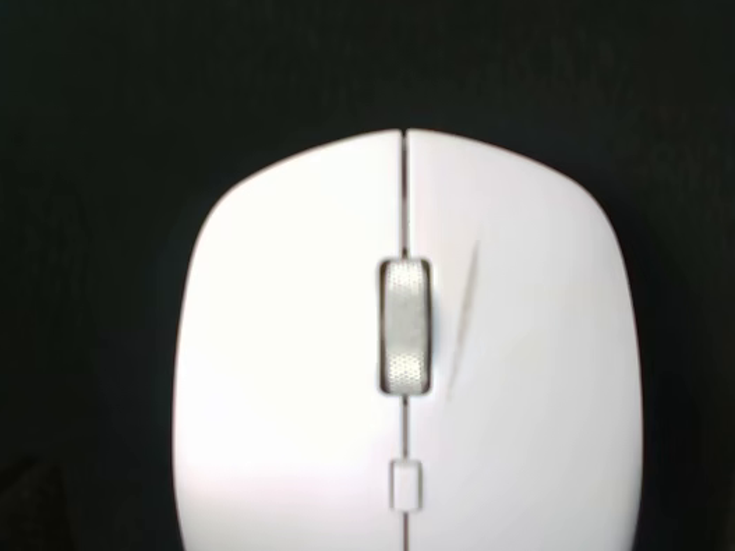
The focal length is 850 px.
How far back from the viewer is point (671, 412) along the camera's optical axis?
0.439ft

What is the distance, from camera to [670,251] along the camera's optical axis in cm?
12.5

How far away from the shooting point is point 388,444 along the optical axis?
0.344 feet

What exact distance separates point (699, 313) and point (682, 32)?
4.1 cm

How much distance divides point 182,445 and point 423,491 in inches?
1.23

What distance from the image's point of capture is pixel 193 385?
0.108 m

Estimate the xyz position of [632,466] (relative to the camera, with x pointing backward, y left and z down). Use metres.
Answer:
(-0.107, -0.033, 0.024)

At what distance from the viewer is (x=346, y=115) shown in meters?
0.119

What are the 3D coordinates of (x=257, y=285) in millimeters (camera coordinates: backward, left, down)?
(-107, 14, 1)

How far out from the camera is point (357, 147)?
4.18 inches

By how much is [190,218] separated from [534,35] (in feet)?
0.180

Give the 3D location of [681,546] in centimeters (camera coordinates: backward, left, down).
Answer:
(-14.1, -5.1, 4.4)

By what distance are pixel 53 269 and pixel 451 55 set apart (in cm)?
6.6

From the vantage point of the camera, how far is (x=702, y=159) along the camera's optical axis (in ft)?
0.393

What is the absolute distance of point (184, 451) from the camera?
10.9 centimetres

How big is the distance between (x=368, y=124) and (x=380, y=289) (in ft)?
0.088

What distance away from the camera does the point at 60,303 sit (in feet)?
0.425
